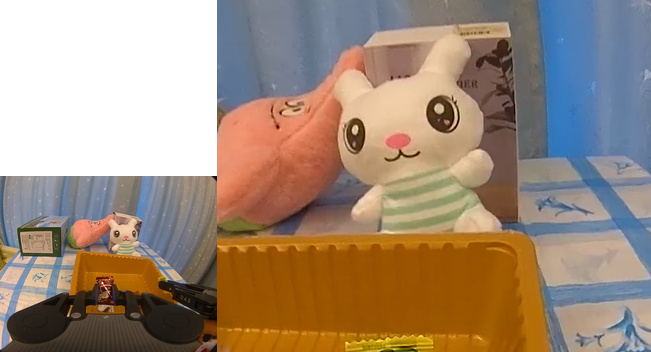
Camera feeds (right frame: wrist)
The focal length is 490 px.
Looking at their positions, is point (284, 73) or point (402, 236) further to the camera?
point (284, 73)

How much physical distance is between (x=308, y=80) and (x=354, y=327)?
51.6 centimetres

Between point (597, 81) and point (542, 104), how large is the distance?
8.7 centimetres

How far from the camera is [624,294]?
0.362 meters

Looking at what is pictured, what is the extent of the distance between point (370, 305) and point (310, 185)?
0.217m

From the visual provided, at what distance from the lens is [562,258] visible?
418 millimetres

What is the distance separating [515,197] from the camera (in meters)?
0.483

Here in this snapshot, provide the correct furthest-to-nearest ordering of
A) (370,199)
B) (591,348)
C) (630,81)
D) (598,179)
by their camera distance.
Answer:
(630,81) > (598,179) > (370,199) > (591,348)

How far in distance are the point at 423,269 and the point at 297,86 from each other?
0.528 metres

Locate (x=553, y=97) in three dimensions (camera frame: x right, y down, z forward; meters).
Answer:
(0.171, -0.114, 0.686)

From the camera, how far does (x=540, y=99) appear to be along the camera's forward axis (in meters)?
0.670

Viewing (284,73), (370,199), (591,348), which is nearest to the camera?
(591,348)

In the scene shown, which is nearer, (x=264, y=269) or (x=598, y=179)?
(x=264, y=269)

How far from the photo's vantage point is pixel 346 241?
0.322 meters

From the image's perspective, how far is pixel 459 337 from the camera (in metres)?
0.322

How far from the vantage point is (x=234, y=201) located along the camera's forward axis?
436 mm

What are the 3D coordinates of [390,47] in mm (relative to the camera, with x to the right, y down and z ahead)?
(-39, -121, 450)

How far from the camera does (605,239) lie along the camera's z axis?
445mm

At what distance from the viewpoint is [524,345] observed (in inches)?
9.00

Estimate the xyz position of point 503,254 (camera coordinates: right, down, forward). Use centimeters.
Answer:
(4.4, 4.9, 30.7)

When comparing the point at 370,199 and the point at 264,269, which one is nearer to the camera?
the point at 264,269

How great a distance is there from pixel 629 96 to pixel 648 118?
4.1 cm

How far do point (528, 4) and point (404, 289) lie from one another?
1.481 feet
